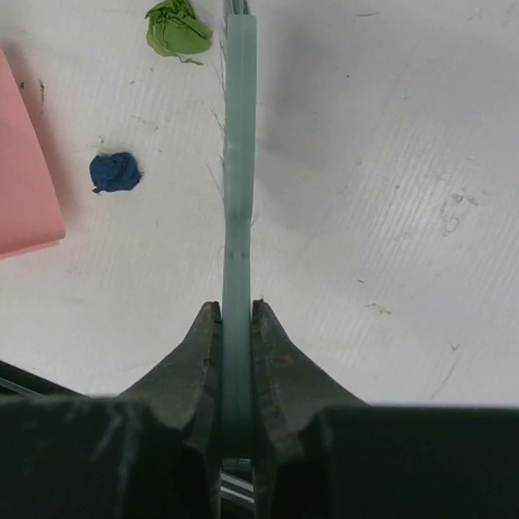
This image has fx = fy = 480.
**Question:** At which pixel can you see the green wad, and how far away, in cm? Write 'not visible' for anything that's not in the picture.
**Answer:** (176, 30), 31 centimeters

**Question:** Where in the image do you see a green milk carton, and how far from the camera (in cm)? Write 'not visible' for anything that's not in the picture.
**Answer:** not visible

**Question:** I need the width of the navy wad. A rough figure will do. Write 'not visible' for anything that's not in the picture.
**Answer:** 4 centimeters.

